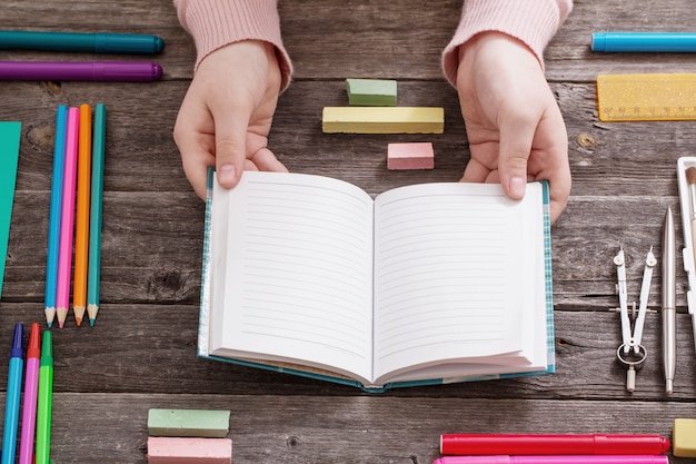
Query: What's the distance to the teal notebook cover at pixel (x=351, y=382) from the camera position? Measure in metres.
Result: In camera coordinates, the teal notebook cover at pixel (x=351, y=382) has a depth of 0.999 metres.
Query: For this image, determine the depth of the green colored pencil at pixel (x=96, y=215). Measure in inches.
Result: The green colored pencil at pixel (x=96, y=215) appears at a camera distance of 41.5 inches.
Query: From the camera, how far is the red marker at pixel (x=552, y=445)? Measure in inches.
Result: The red marker at pixel (x=552, y=445) appears at a camera distance of 38.9 inches.
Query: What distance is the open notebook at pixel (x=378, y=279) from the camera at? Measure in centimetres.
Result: The open notebook at pixel (x=378, y=279) appears at a camera distance of 100.0 centimetres.
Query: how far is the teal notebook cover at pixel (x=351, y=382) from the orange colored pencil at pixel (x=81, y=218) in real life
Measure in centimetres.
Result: The direct distance between the orange colored pencil at pixel (x=81, y=218) and the teal notebook cover at pixel (x=351, y=382) works out to 24.5 centimetres.
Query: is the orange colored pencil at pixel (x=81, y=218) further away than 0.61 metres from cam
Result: yes
